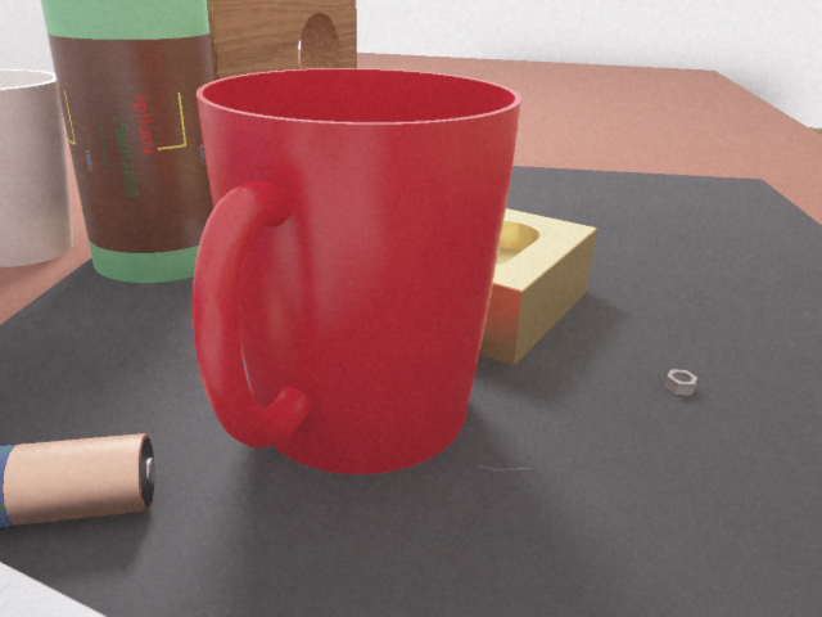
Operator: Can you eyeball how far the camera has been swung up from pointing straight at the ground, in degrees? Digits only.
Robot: 63
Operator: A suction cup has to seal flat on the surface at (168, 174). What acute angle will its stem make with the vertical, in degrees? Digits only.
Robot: 90
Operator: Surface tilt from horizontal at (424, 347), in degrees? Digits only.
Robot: 85
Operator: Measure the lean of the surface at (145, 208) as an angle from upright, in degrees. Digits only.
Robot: 0
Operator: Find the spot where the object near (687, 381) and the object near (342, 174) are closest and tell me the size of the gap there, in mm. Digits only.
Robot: 75
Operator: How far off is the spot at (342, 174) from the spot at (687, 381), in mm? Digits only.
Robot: 164
